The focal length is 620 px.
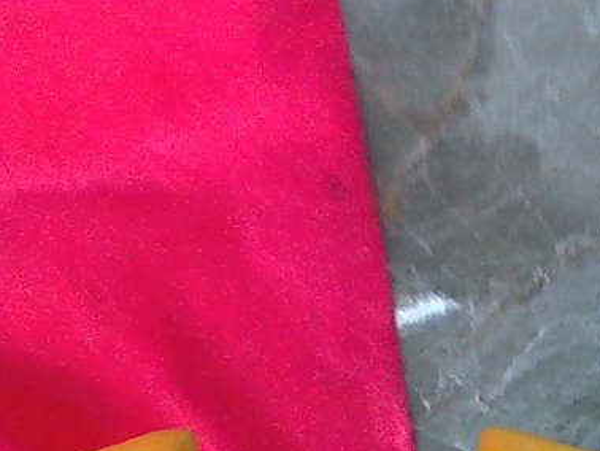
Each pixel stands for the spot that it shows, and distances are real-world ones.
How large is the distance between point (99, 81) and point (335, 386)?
0.084 meters

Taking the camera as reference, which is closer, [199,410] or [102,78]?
[102,78]

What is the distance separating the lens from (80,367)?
15.3 centimetres

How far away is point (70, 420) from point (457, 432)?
0.314 feet

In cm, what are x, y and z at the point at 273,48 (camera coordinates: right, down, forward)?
(-0.5, -3.5, 12.2)

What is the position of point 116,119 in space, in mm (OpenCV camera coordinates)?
(-38, -22, 131)

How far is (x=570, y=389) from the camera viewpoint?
0.438 ft

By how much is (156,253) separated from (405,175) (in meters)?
0.057

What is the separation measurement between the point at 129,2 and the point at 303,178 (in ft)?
0.160

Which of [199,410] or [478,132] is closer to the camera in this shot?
[478,132]

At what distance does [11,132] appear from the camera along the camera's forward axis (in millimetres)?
136

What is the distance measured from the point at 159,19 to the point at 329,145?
1.64 inches

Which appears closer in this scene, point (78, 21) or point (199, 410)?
point (78, 21)

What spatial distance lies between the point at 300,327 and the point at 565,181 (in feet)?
0.211

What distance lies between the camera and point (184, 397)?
0.149 m

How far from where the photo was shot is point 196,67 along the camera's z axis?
0.412ft

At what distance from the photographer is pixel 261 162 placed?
5.10 inches

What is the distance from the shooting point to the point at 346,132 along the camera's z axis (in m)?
0.124

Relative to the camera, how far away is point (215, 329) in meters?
0.143

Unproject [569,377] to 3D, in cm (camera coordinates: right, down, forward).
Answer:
(5.9, 3.3, 13.3)

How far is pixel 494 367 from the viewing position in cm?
13.5
